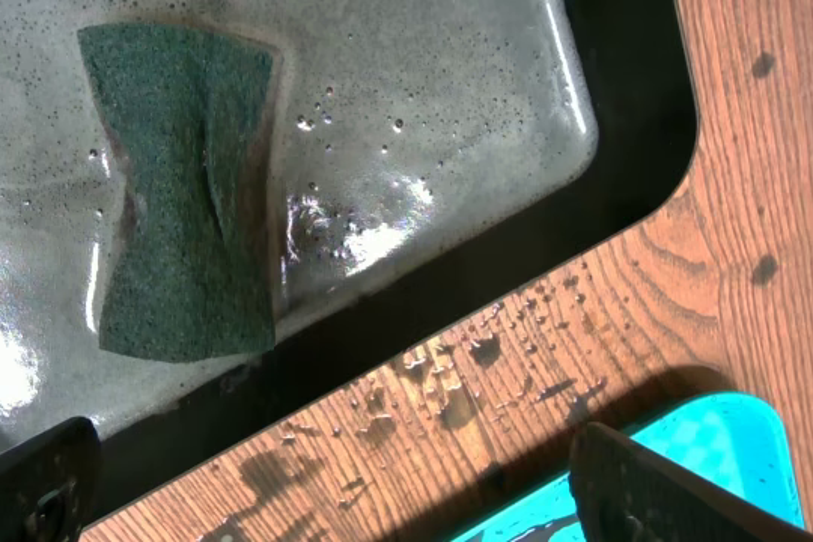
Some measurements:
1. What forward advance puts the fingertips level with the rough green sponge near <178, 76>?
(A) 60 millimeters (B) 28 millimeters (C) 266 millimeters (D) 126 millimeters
A
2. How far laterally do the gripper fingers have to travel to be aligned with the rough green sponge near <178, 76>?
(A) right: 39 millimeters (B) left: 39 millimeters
B
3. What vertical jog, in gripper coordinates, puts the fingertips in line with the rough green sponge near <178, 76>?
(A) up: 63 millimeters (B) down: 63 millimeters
A
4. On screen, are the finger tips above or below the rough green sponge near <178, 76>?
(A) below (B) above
A
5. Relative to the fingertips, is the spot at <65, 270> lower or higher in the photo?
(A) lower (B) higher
B
